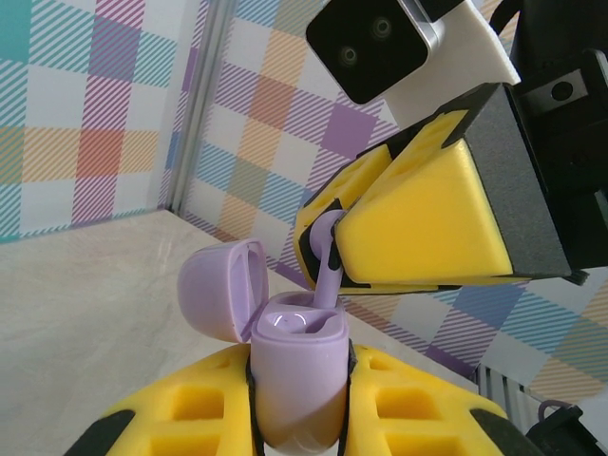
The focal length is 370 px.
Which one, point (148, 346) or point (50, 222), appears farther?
point (50, 222)

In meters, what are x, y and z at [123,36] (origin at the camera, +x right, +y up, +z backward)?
(-0.292, 0.320, -0.614)

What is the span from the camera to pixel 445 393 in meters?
0.07

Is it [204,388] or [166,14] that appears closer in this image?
[204,388]

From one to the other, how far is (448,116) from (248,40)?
74.8cm

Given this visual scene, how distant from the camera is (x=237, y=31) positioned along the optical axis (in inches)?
30.01

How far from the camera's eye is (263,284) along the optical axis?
99 millimetres

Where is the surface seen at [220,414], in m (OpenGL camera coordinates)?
(-0.014, -0.034, -0.067)

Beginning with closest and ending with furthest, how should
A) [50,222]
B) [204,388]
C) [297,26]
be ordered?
[204,388] → [50,222] → [297,26]

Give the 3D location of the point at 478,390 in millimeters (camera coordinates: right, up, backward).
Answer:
(294, -265, -605)

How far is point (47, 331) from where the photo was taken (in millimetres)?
430

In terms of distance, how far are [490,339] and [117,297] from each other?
2.068 ft

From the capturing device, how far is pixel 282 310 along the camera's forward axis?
8.3cm

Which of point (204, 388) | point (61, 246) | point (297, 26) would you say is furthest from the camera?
point (297, 26)

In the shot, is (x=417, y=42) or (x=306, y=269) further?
(x=417, y=42)

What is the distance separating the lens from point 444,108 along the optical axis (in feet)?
0.42

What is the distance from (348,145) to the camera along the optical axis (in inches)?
28.19

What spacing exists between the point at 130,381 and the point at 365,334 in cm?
38.5

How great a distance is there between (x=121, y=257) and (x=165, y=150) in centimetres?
29.8

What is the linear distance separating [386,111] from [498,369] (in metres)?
0.51

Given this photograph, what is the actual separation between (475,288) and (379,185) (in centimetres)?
65.2

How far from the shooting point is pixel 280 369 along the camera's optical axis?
68 millimetres

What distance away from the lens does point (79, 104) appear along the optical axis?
595 millimetres
